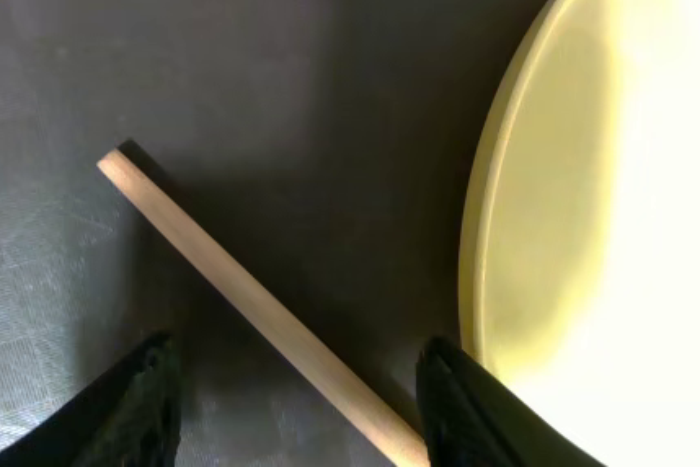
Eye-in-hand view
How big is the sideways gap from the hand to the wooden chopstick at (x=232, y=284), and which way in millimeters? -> Left 12 mm
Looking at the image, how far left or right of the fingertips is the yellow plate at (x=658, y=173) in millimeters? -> Right 82 mm
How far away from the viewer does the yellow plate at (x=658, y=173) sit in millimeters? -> Roughly 119 mm
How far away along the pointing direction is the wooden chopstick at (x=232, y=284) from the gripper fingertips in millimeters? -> Roughly 10 mm
